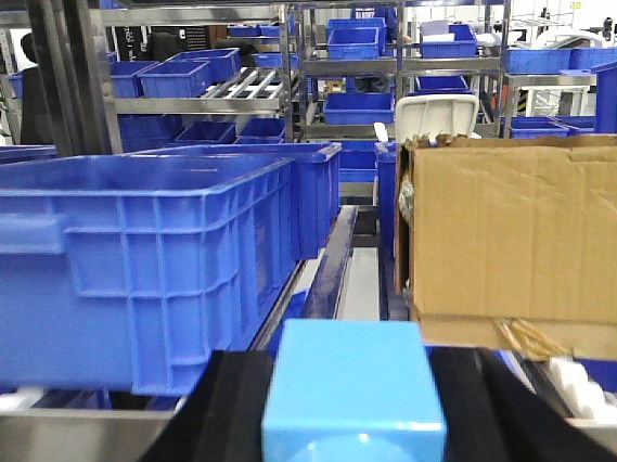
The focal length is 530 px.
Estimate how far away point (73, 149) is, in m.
1.061
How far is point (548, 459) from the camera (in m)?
0.076
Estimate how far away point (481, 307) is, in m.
0.496
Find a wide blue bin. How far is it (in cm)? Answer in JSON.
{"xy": [141, 261], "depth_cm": 39.9}
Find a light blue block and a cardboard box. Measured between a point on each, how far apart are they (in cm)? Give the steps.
Light blue block: pixel (354, 418), depth ≈ 8.6 cm
Cardboard box: pixel (554, 229), depth ≈ 47.4 cm
Gap across the image ≈ 18.9 cm
Depth gap = 47.4 - 8.6 = 38.8 cm
Total distance = √(gap across the image² + depth gap²) = √(18.9² + 38.8²) = 43.2 cm
